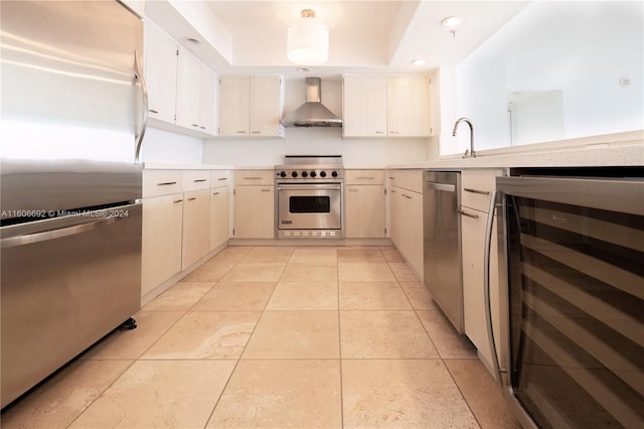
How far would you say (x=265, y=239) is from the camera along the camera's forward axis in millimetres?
3703

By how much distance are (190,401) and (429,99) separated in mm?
3915

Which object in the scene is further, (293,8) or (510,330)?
(293,8)

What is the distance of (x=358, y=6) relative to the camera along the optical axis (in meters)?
2.86

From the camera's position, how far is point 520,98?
3551 millimetres

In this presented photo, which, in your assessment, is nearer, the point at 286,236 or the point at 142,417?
the point at 142,417

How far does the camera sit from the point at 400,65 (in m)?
3.45

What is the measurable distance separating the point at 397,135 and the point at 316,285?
96.0 inches

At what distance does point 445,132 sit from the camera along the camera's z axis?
3.46 m

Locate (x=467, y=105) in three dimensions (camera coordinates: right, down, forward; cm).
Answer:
(177, -133, 347)

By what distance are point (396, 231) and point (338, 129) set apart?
1.80 metres

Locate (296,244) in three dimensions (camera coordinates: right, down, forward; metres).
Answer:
(-0.34, 0.39, 3.75)

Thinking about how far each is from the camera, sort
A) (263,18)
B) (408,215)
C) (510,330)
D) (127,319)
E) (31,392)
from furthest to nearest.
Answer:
(263,18), (408,215), (127,319), (31,392), (510,330)

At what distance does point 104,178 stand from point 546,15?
3.89 m

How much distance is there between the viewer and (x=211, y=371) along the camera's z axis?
1239 mm

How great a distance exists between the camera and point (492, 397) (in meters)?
1.08

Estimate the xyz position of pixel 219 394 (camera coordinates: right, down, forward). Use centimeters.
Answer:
(-40, 70, 110)

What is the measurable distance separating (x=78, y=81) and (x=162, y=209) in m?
1.00

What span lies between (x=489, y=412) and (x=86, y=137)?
193 centimetres

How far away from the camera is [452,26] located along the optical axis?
2.51 m

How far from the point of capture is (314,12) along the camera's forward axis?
9.59 ft

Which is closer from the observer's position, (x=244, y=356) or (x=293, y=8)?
(x=244, y=356)

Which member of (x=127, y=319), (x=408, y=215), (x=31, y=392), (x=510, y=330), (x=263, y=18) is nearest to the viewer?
(x=510, y=330)
